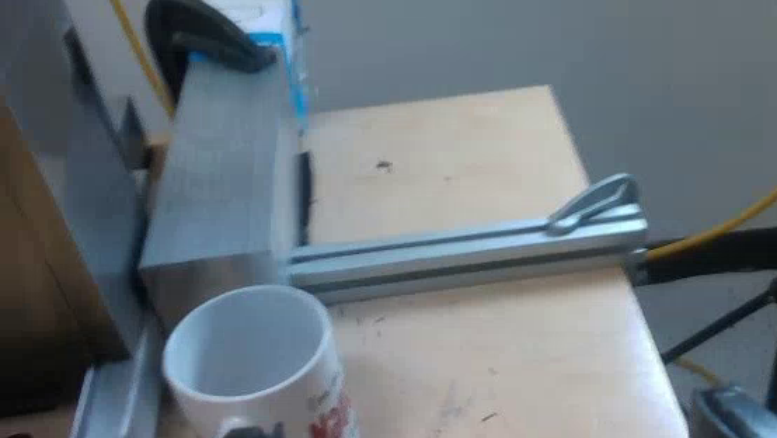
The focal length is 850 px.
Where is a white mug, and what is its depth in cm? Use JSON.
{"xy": [250, 358], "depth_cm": 47.2}
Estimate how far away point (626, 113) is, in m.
1.461
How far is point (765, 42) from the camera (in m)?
1.395
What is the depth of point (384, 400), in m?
0.512
